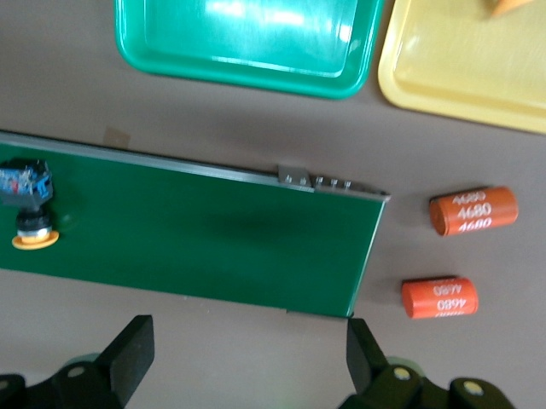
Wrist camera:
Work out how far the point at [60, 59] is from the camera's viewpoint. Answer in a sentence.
Its depth is about 0.350 m.
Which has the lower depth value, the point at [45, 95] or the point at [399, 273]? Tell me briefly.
Going with the point at [45, 95].
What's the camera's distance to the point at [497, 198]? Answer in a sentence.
It's 0.370 m away.
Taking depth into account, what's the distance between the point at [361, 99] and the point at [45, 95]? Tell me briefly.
Best guess: 0.350 m.
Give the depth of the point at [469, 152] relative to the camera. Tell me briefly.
Looks like 0.380 m.
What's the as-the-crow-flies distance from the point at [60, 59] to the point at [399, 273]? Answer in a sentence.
My estimate is 0.478 m.
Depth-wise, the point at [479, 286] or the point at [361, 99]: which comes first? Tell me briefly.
Closer: the point at [361, 99]
